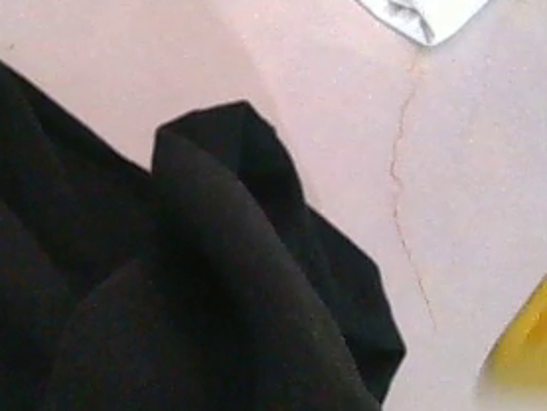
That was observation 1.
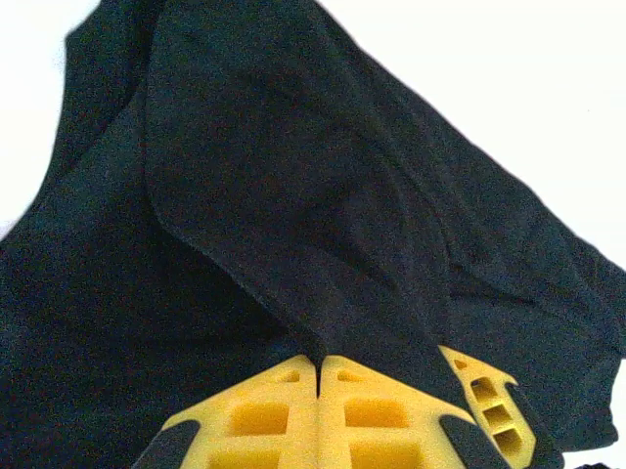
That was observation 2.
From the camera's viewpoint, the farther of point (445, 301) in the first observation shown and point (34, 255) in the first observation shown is point (445, 301) in the first observation shown.
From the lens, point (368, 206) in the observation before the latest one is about 40.6 cm away.
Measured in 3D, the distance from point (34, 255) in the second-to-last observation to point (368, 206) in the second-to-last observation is 17.4 cm.
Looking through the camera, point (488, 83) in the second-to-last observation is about 47.8 cm away.
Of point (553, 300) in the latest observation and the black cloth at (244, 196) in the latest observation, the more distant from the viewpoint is point (553, 300) in the latest observation.
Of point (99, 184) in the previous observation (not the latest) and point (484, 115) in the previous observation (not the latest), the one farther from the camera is point (484, 115) in the previous observation (not the latest).
